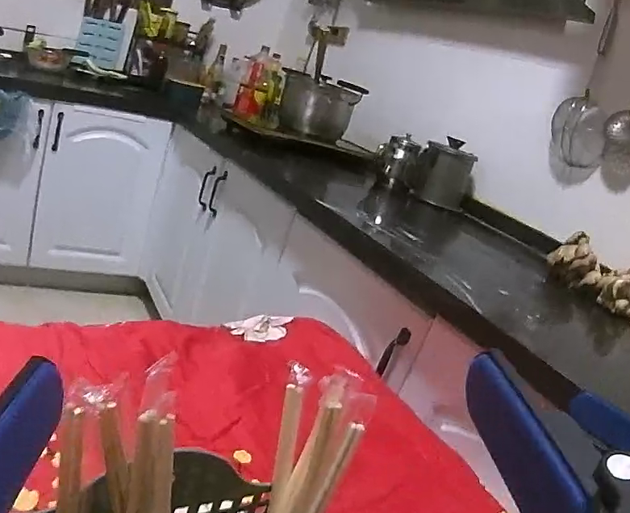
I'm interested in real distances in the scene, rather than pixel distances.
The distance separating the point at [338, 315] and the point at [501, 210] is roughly 0.63 metres.
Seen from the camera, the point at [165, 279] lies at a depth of 1.56 metres.
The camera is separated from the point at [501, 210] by 1.22 metres.
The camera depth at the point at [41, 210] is 1.48 metres.
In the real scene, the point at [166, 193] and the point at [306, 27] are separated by 0.99 metres, point to point.
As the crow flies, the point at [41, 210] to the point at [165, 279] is 0.49 metres.
